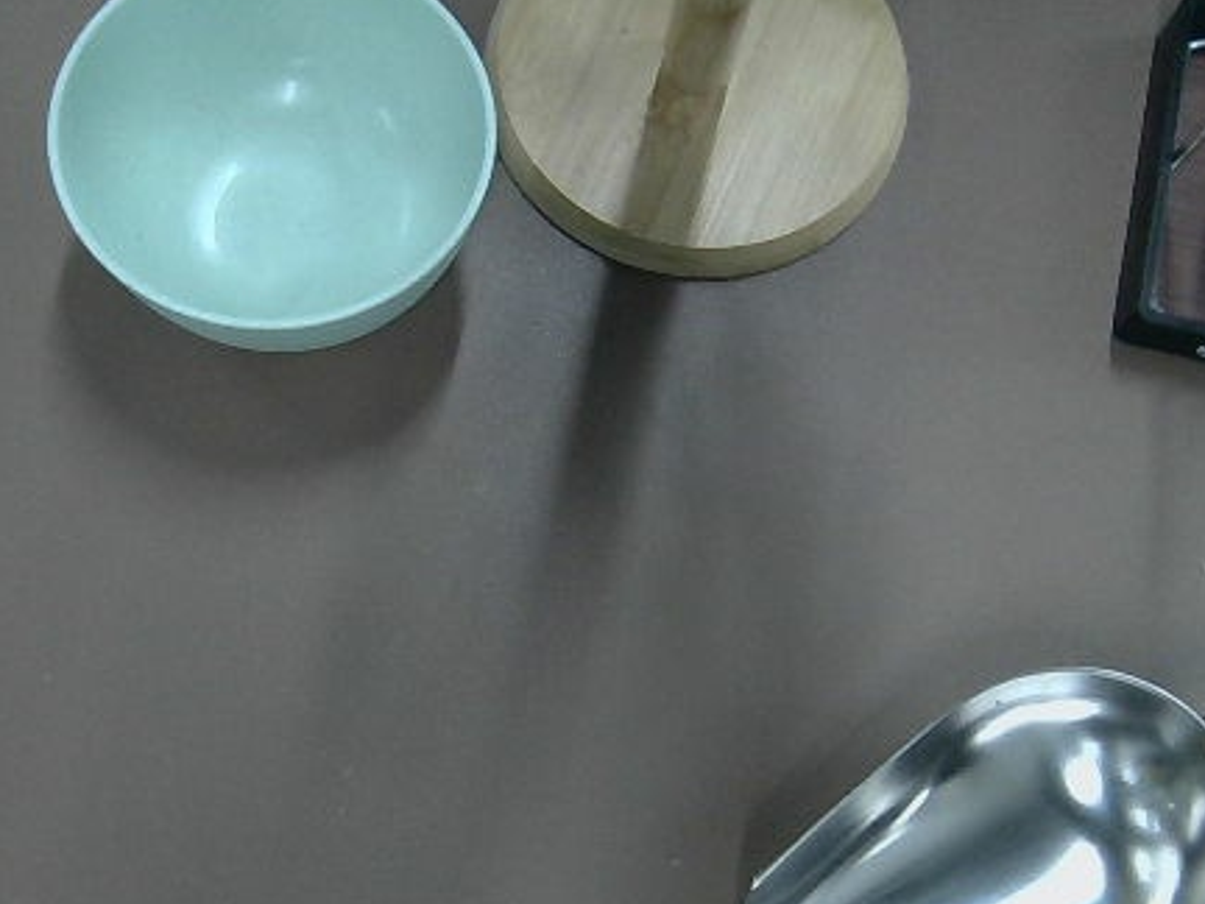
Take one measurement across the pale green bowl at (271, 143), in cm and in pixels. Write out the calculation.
Actual size ≈ 13.1 cm
Edges: (51, 163), (492, 163)
Apparent size = 492 - 51 = 441 px
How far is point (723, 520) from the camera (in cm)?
42.5
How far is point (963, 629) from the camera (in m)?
0.420
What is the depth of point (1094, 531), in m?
0.429
